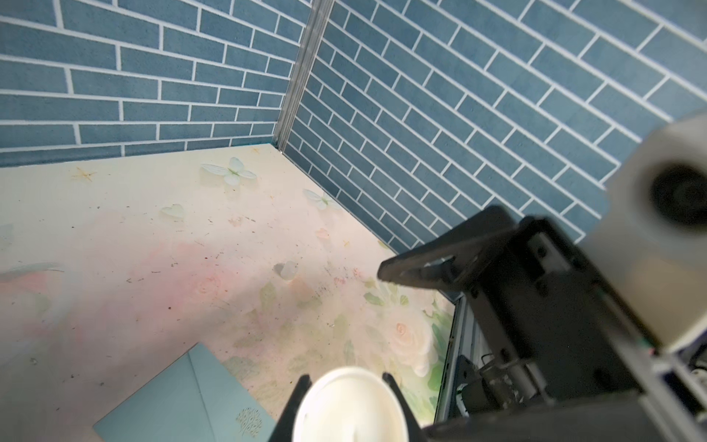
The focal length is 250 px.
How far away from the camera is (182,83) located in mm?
488

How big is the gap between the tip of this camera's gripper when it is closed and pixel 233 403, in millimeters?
277

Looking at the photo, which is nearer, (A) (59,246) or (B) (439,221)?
(A) (59,246)

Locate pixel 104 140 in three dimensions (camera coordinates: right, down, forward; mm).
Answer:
(-432, -173, 448)

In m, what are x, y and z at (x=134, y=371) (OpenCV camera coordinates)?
(-0.234, 0.135, 0.276)

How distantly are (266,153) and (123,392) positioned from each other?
60.0 centimetres

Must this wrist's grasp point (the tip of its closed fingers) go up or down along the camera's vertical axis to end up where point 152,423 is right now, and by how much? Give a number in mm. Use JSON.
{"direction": "down", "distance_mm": 125}

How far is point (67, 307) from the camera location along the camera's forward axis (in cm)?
28.5

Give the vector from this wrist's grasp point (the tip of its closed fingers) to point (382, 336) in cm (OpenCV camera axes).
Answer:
(7.5, 11.9, 38.4)

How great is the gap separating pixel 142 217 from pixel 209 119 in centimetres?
29.5

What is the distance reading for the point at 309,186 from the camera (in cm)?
70.7

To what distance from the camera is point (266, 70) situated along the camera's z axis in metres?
0.621

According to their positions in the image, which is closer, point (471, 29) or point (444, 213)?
point (471, 29)

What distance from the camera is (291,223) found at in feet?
1.856

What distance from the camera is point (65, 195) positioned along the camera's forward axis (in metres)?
0.368

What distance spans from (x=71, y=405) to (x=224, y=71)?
57.7 cm

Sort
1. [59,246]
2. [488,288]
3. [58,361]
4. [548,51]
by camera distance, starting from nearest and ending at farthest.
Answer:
[488,288] < [58,361] < [59,246] < [548,51]

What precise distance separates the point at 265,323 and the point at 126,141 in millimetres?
431

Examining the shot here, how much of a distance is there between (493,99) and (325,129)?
0.430 m

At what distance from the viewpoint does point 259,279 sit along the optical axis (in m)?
0.430

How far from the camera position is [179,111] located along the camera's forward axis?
1.691ft

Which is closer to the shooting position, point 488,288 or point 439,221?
point 488,288

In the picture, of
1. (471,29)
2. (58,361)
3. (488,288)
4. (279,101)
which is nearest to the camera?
(488,288)

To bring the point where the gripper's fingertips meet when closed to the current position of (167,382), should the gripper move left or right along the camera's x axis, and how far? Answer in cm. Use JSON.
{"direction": "left", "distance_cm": 20.1}

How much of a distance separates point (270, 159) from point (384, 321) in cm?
51.2

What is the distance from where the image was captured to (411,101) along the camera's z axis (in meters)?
0.603

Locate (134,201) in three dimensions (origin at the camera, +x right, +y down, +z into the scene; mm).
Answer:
(-351, -64, 414)
